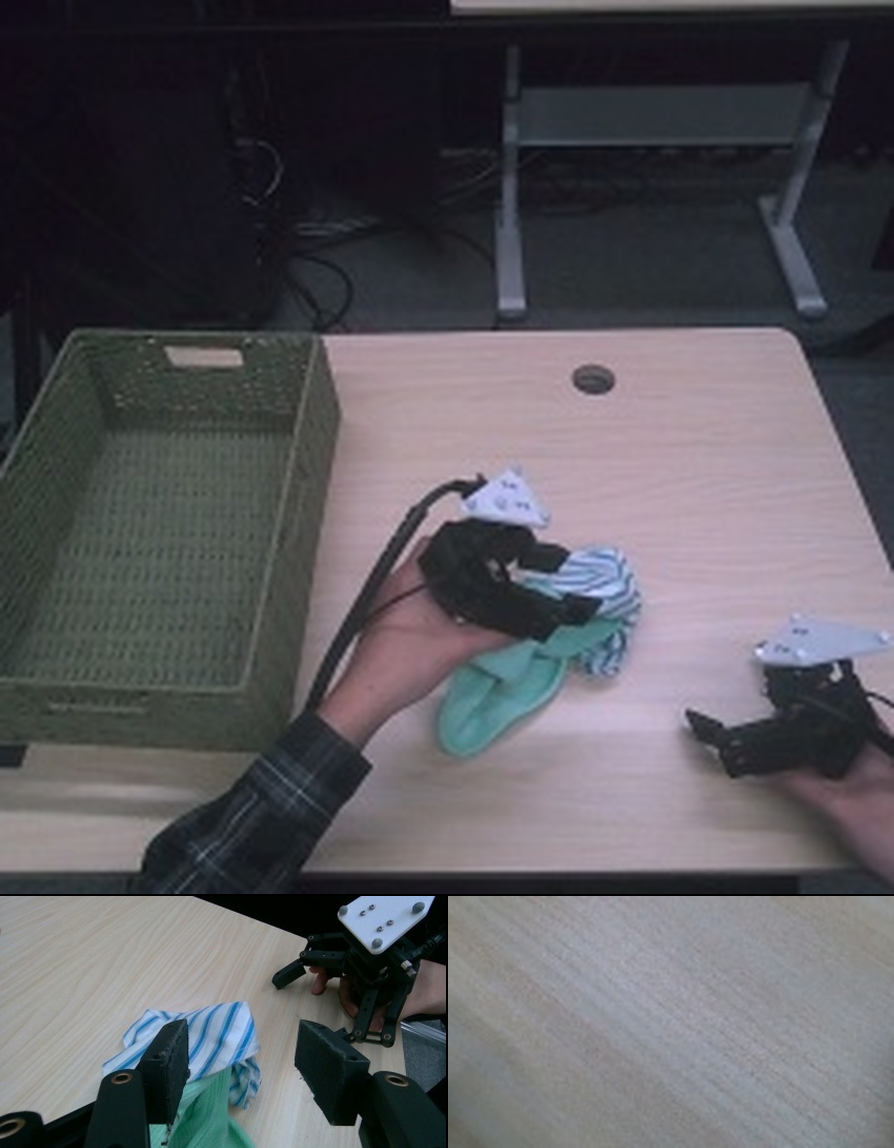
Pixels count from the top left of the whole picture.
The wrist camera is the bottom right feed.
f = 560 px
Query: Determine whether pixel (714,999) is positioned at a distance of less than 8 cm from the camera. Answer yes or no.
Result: No
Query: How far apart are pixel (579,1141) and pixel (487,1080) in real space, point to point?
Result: Roughly 2.0 cm
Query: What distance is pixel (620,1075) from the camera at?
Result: Roughly 10.2 cm
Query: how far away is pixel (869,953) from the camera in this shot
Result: Roughly 11.4 cm
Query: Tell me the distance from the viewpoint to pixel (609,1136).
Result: Roughly 9.8 cm
